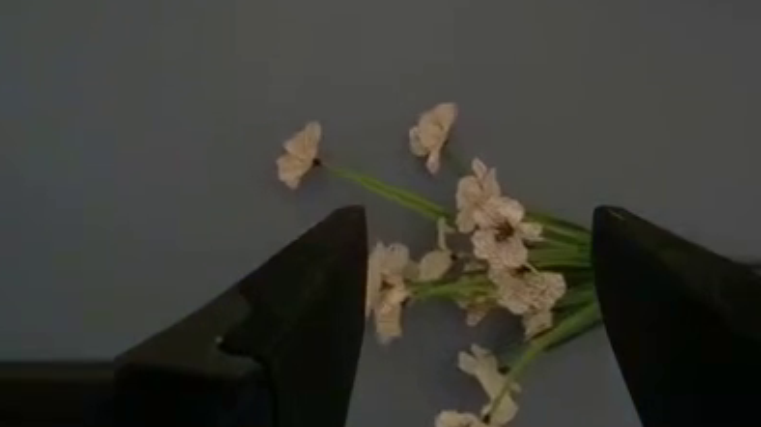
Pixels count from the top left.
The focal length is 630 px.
- What's the fingertip-to-target distance if the target is the blossoms located at (479, 230) in inches? No need to be exact. Leave out the unit.
= 7
